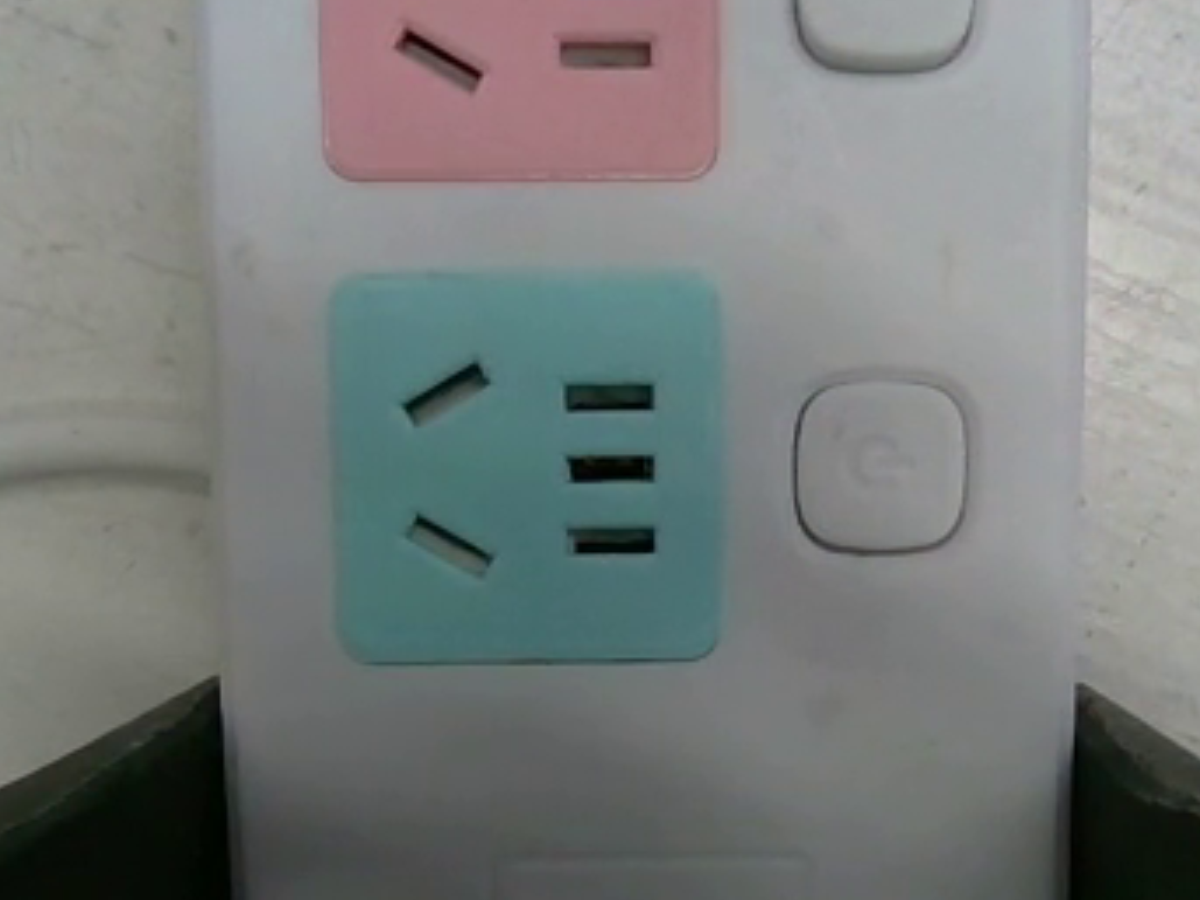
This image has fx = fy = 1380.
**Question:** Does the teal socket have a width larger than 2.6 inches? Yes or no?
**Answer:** No.

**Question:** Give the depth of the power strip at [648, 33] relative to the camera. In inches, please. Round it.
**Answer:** 5 inches, roughly.

